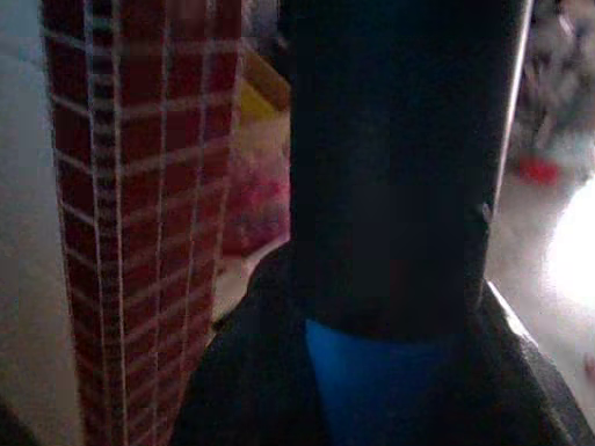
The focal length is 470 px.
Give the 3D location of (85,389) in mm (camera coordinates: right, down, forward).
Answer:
(-232, 183, 520)

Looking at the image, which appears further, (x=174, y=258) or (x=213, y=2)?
(x=174, y=258)

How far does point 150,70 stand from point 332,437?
0.364 m

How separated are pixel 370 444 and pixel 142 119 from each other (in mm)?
369

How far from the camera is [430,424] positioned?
0.063m

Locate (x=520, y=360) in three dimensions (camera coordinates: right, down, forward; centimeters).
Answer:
(2.9, 1.8, 5.9)

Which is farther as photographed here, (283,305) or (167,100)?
(167,100)

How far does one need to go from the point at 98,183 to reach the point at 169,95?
0.308 feet

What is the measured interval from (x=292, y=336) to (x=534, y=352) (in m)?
0.036

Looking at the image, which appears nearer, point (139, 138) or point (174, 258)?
point (139, 138)

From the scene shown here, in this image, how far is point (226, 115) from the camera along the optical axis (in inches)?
19.01

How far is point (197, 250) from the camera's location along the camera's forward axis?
21.19 inches

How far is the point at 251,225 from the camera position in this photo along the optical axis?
78.1 centimetres

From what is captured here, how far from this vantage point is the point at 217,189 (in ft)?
1.714

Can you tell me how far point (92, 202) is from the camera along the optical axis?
0.389 meters

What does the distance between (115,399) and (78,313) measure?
117 millimetres

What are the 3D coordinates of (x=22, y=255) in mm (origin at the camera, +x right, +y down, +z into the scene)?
(-284, 34, 497)

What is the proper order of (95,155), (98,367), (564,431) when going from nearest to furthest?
1. (564,431)
2. (95,155)
3. (98,367)

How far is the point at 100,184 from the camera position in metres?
0.382

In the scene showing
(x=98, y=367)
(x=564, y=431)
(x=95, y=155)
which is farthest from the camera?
(x=98, y=367)

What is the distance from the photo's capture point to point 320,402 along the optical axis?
0.061 metres

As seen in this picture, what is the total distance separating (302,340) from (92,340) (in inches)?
18.41

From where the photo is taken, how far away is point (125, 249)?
17.10 inches
